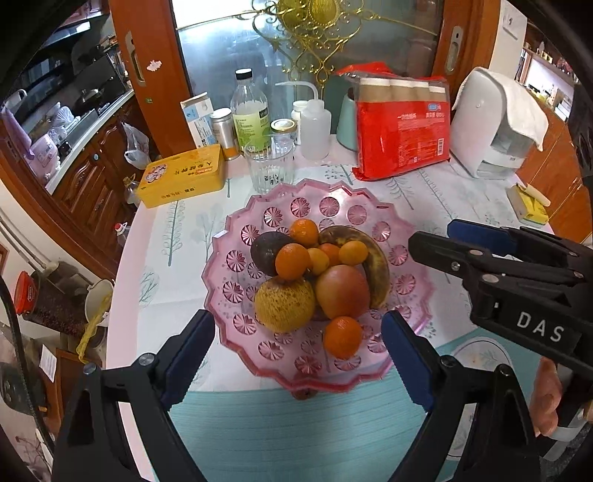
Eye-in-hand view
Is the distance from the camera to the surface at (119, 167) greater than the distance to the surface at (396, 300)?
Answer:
yep
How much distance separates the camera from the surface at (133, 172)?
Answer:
1.249m
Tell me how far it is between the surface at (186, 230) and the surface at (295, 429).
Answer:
0.357m
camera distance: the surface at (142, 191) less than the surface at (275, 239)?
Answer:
nope
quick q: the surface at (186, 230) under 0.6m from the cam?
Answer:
yep
